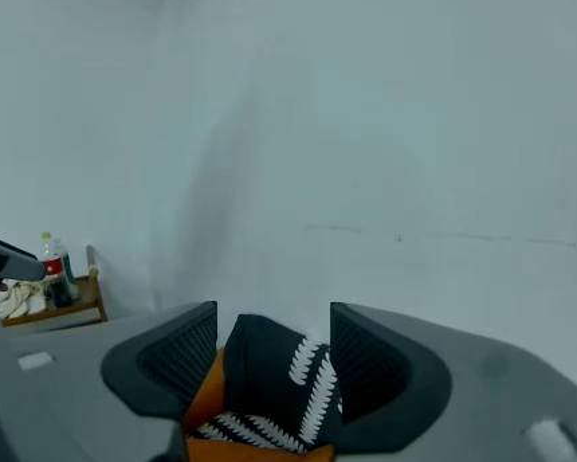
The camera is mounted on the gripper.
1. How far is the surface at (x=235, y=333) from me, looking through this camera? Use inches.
21 inches
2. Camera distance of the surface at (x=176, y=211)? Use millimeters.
738 millimeters
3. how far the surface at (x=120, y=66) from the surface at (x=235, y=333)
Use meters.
1.19 meters
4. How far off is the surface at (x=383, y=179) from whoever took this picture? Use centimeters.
34 centimeters
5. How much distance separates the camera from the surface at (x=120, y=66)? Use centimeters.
56 centimeters
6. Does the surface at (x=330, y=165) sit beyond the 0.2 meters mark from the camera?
yes
